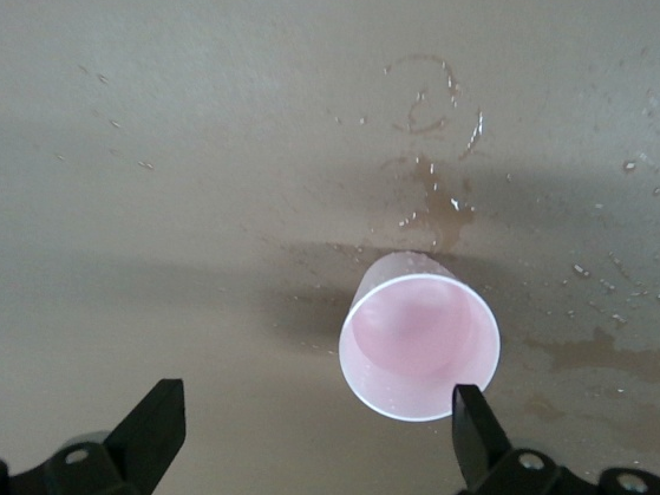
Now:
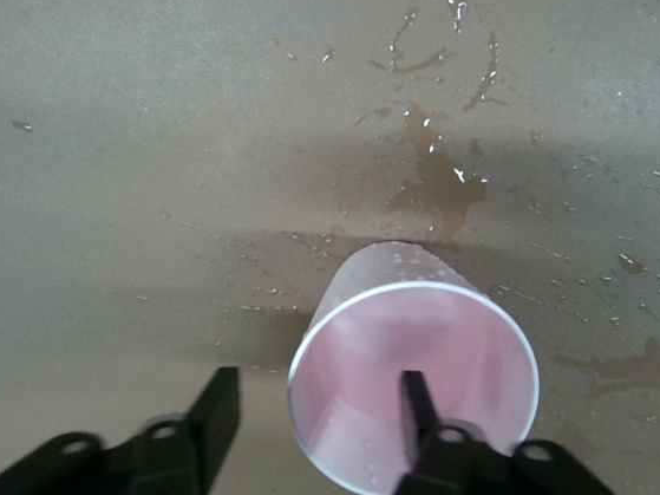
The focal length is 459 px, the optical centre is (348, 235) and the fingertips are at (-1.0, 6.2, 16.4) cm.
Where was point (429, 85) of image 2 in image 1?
[433, 142]
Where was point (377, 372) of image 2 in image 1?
[393, 345]
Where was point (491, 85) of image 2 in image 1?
[478, 143]
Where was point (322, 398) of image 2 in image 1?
[357, 358]
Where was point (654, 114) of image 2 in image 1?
[594, 164]
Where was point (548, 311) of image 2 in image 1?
[520, 305]
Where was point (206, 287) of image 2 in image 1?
[270, 282]
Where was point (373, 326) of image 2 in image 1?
[391, 313]
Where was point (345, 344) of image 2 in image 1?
[371, 322]
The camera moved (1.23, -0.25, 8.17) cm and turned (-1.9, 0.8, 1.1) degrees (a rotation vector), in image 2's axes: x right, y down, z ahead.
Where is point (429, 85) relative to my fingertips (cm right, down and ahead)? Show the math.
In image 1: (433, 142)
Lens distortion: small
With the camera's turn undone = (433, 142) rotated by (1.9, -0.8, -1.1) degrees = (425, 125)
Disparity in y = 125 - 85 = 40 px
Pixels from centre = 125 - 235 = -110 px
Depth = (focal length * move down - pixels from centre * move ahead) / disparity = (459 * (-0.25) - (-110) * 8.17) / 40 = (-114.75 - (-898.7)) / 40 = 783.95 / 40 = 19.6 cm
Right of the camera = (x - centre x) * depth / focal length = (429 - 348) * 19.6 / 459 = 3.5 cm
Down from the camera = (y - centre y) * depth / focal length = (85 - 235) * 19.6 / 459 = -6.4 cm
Offset = (right, down, depth) - fingertips = (3.5, -6.4, 19.6) - (-1.0, 6.2, 16.4) = (4.5, -12.6, 3.2) cm
Would closing now pinch that exact spot? no
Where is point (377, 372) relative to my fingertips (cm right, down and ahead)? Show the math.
In image 1: (393, 345)
Lens distortion: small
With the camera's turn undone = (393, 345) rotated by (1.9, -0.8, -1.1) degrees = (388, 328)
Disparity in y = 328 - 372 = -44 px
Pixels from centre = 328 - 235 = 93 px
Depth = (focal length * move down - pixels from centre * move ahead) / disparity = (459 * (-0.25) - 93 * 8.17) / (-44) = (-114.75 - 759.81) / (-44) = -874.56 / (-44) = 19.9 cm
Right of the camera = (x - centre x) * depth / focal length = (377 - 348) * 19.9 / 459 = 1.3 cm
Down from the camera = (y - centre y) * depth / focal length = (372 - 235) * 19.9 / 459 = 5.9 cm
Offset = (right, down, depth) - fingertips = (1.3, 5.9, 19.9) - (-1.0, 6.2, 16.4) = (2.3, -0.3, 3.5) cm
Would closing now pinch that exact spot? no
